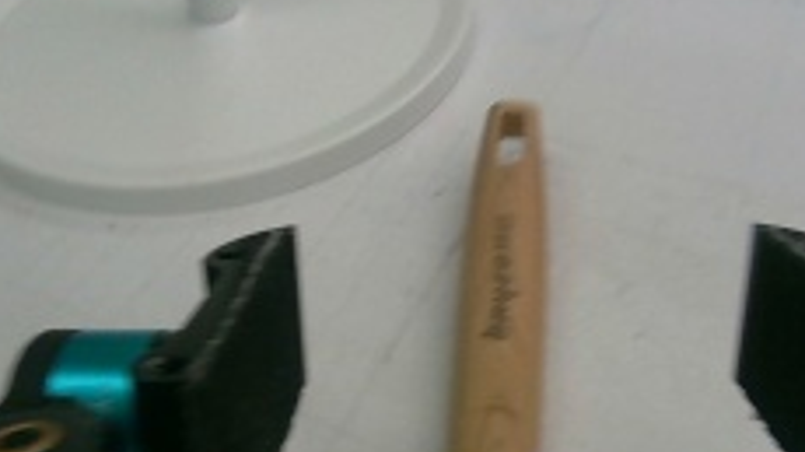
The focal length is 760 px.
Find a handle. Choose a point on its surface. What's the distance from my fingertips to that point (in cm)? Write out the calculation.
Where the fingertips would meet: at (503, 296), depth ≈ 11.2 cm
Handle: at (502, 289), depth ≈ 19.5 cm
Forward = object depth - fingertip depth = 19.5 - 11.2 = 8.3 cm
Right of the fingertips ≈ 0.6 cm
Down from the fingertips ≈ 0.3 cm
Straight-line distance = √(forward² + right² + down²) = √(8.3² + 0.6² + 0.3²) = 8.3 cm
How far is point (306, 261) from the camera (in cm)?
23.3
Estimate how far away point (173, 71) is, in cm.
28.1
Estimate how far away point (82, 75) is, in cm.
28.2
